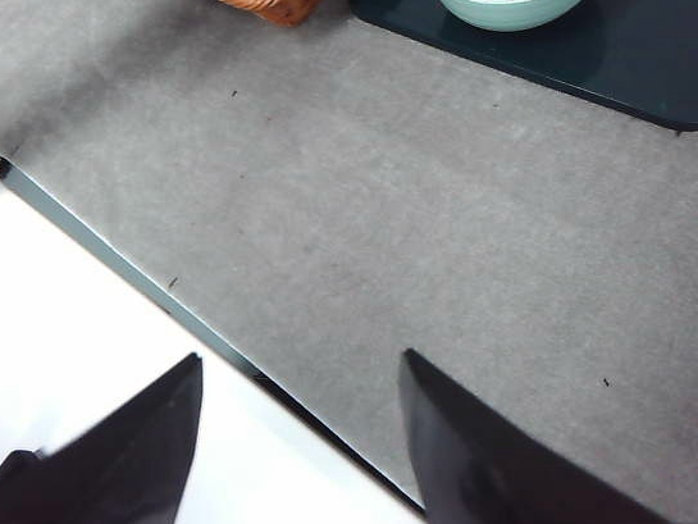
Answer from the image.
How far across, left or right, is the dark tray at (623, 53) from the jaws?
right 198mm
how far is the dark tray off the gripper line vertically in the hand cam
up 45mm
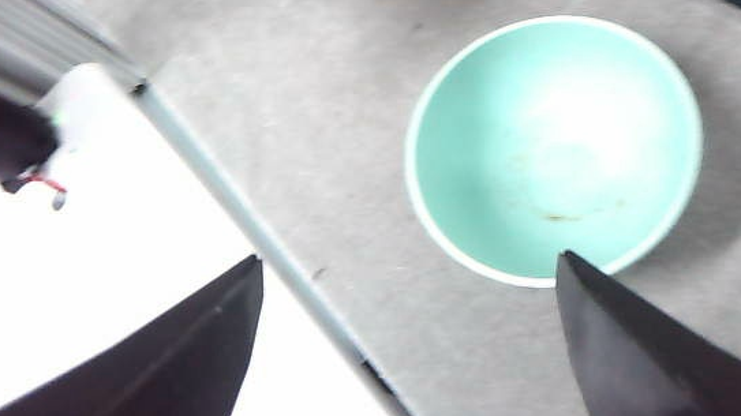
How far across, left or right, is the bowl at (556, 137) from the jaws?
right 74mm
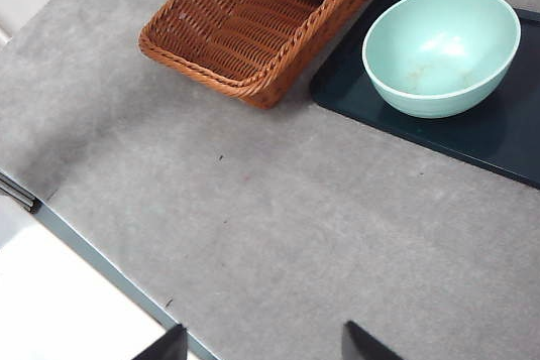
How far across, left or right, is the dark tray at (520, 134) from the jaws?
right 207mm
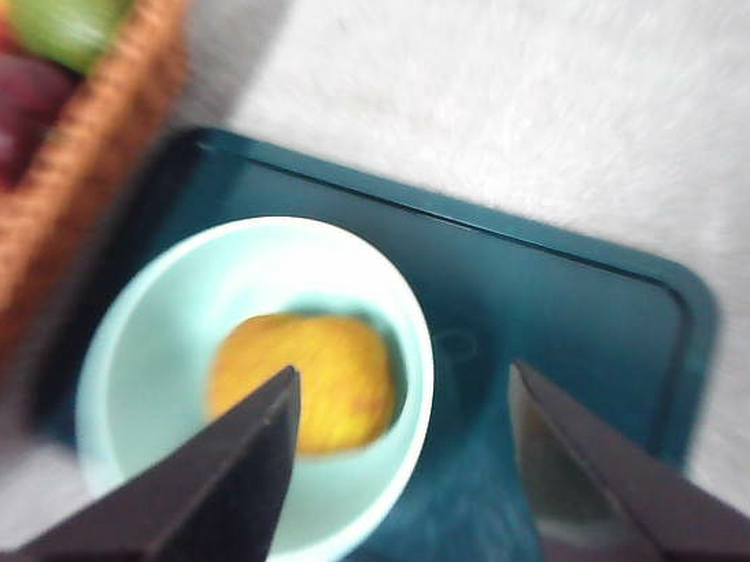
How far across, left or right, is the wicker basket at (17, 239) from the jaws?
left 148mm
